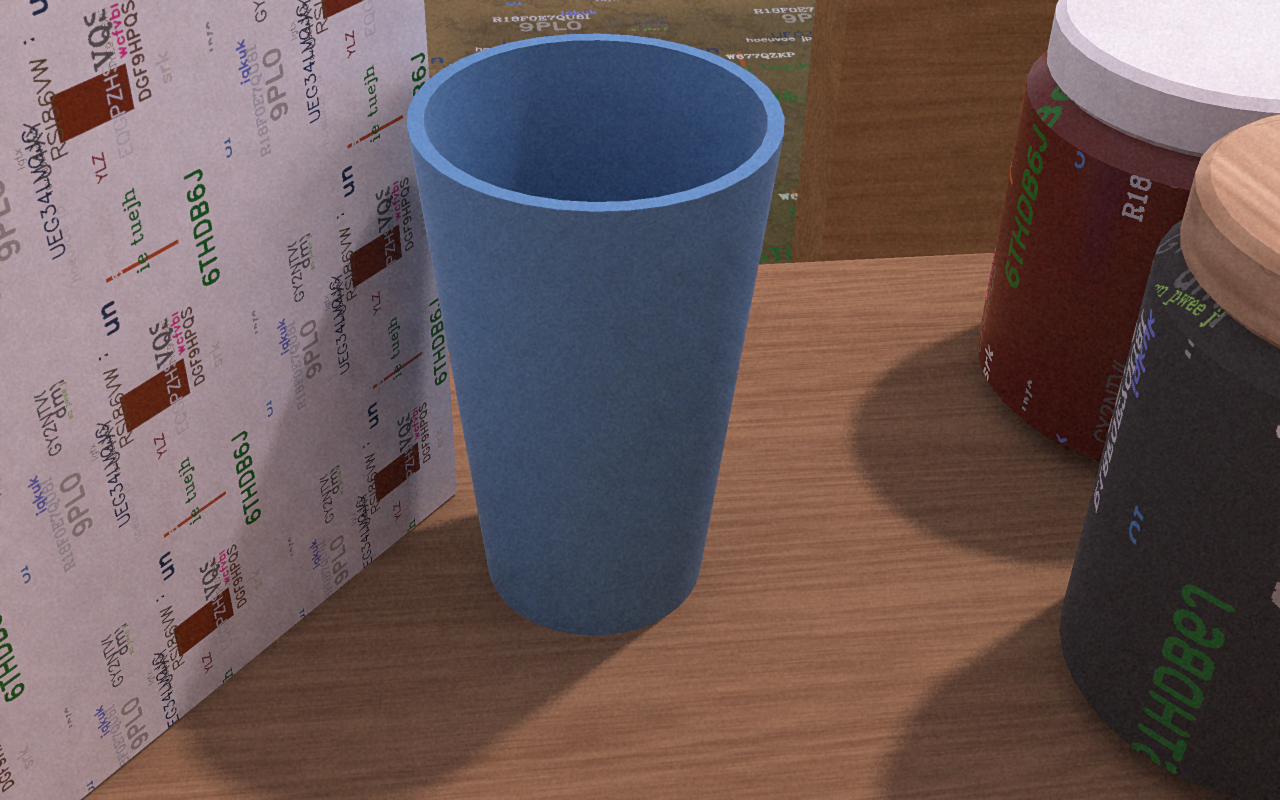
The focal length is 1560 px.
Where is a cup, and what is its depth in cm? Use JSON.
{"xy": [595, 304], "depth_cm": 26.8}
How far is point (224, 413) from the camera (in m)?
0.286
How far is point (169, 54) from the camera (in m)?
0.244
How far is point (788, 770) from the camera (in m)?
0.302
